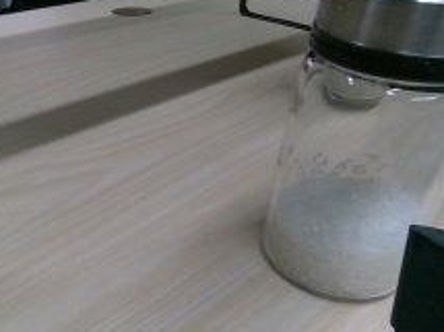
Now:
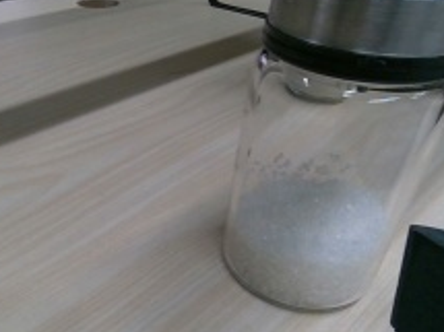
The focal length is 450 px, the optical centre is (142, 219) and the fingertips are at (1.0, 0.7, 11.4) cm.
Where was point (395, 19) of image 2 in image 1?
[439, 23]
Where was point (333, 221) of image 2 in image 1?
[371, 215]
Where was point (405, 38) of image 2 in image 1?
out of view
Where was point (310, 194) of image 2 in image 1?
[348, 191]
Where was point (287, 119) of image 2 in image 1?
[328, 120]
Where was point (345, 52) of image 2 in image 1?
[391, 54]
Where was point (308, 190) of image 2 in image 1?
[346, 187]
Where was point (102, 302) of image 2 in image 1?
[148, 287]
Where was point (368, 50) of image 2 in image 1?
[413, 52]
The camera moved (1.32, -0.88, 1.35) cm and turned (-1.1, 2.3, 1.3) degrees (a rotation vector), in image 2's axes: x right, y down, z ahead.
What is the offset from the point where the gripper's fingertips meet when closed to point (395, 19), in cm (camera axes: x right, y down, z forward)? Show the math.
In image 1: (439, 23)
Lens distortion: small
With the camera's turn undone = (439, 23) rotated by (1.1, -2.3, -1.3) degrees = (412, 11)
Disparity in x = 412 - 395 = 17 px
Pixels from centre = 412 - 142 = 270 px
Depth = (focal length × move right - pixels from centre × move ahead) / disparity = (450 × 1.32 - 270 × 1.35) / 17 = (594 - 364.5) / 17 = 229.5 / 17 = 13.5 cm
Right of the camera = (x - centre x) × depth / focal length = (395 - 142) × 13.5 / 450 = 7.6 cm
Down from the camera = (y - centre y) × depth / focal length = (19 - 219) × 13.5 / 450 = -6.0 cm
From the fingertips = (right, down, depth) - fingertips = (7.6, -6.0, 13.5) - (1.0, 0.7, 11.4) = (6.6, -6.7, 2.1) cm
Between the fingers? no
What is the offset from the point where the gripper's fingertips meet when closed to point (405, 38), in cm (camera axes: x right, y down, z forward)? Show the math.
In image 1: out of view, so can't triangulate
Depth ≈ 13.8 cm
Right of the camera = (x - centre x) × depth / focal length = (405 - 142) × 13.8 / 450 = 8.1 cm
Down from the camera = (y - centre y) × depth / focal length = (38 - 219) × 13.8 / 450 = -5.6 cm
From the fingertips = (right, down, depth) - fingertips = (8.1, -5.6, 13.8) - (1.0, 0.7, 11.4) = (7.1, -6.3, 2.4) cm
Between the fingers? no
